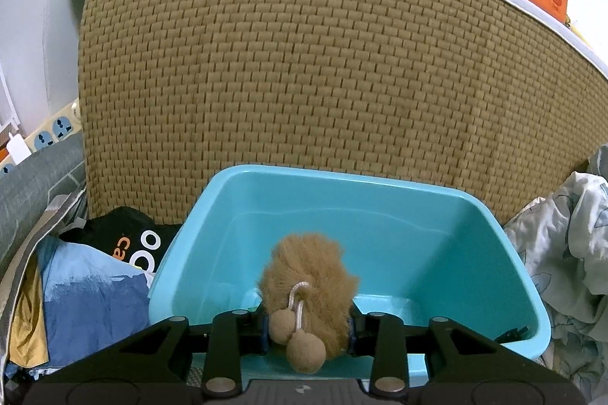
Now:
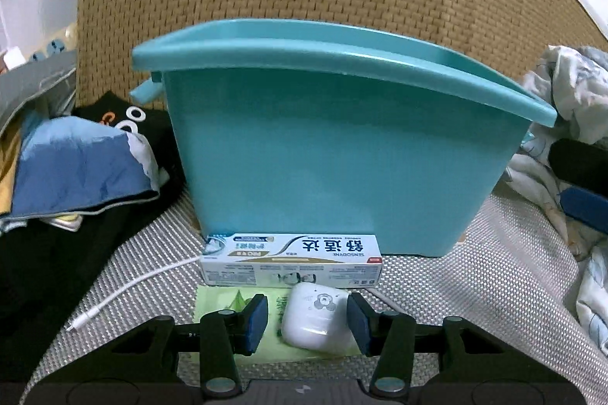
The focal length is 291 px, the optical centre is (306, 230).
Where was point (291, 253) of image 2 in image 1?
out of view
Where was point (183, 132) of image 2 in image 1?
hidden
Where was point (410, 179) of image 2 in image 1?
hidden
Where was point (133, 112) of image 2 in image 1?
[148, 239]
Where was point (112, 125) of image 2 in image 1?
[128, 256]
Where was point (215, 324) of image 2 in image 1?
on the gripper
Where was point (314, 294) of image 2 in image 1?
out of view
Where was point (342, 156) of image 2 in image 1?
hidden
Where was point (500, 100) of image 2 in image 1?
hidden
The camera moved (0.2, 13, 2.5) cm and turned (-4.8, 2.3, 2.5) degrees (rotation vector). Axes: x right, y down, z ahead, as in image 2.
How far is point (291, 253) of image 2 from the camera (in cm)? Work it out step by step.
Same point in image 1: out of view, so can't triangulate
Depth by eye: about 18.9 cm
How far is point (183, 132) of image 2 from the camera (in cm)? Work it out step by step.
Same point in image 1: hidden, so can't triangulate
Depth by eye: about 14.5 cm
